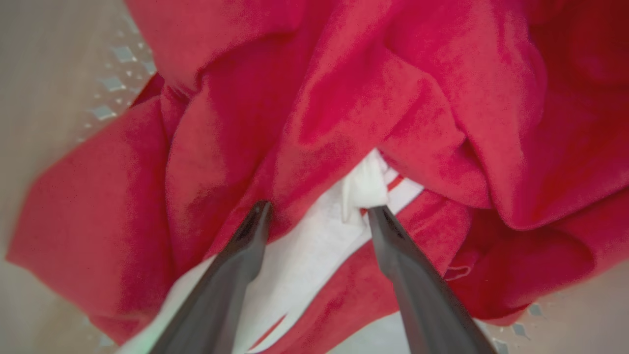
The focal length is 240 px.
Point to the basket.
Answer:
(108, 54)

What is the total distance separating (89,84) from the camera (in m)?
0.099

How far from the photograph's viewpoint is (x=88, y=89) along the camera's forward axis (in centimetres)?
10.0

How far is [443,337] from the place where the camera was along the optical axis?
0.056 m

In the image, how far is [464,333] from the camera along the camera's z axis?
2.13 inches

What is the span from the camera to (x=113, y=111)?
111 millimetres

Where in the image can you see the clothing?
(344, 98)

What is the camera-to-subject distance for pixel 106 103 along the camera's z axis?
108 millimetres
